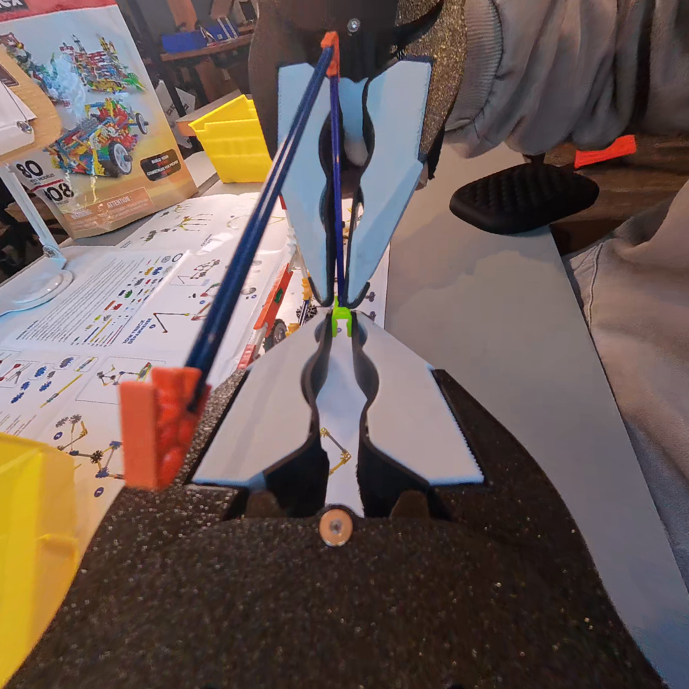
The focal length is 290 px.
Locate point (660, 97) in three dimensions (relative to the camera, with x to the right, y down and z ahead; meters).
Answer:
(0.263, -0.206, 0.240)

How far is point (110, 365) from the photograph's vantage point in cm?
29.2

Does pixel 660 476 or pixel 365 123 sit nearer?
pixel 365 123

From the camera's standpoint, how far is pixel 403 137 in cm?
11.9

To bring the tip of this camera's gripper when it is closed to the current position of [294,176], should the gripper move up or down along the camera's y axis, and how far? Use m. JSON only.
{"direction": "up", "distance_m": 0.057}

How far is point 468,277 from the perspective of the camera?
317mm

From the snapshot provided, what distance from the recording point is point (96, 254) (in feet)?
1.48

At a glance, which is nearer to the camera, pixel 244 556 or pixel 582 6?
pixel 244 556

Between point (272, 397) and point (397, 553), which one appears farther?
point (272, 397)

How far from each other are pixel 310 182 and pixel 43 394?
337mm

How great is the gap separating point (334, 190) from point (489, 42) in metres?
0.18

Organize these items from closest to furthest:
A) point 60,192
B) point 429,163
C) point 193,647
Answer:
point 193,647 < point 429,163 < point 60,192

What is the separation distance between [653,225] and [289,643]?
398 millimetres

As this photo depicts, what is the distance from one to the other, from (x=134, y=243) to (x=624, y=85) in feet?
2.01

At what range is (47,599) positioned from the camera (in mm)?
139

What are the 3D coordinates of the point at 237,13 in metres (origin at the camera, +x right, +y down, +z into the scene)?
(-1.416, -4.360, 3.807)

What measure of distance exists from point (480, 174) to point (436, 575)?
571mm

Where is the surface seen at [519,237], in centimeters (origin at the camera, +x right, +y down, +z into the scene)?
(21.3, -13.1, 35.3)

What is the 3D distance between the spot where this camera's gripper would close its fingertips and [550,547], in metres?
0.12

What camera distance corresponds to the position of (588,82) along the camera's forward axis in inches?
9.13

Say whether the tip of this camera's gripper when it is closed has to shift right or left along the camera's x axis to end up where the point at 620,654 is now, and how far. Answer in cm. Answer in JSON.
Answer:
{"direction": "right", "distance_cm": 4.0}

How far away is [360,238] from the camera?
4.71 inches

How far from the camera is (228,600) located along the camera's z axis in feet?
0.14

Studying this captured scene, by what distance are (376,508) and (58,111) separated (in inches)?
25.68

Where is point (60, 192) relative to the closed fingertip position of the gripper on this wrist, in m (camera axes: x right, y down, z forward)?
(-0.448, -0.225, 0.303)

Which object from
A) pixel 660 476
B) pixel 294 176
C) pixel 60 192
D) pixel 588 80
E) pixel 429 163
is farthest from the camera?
pixel 60 192

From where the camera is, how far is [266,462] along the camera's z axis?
0.07 m
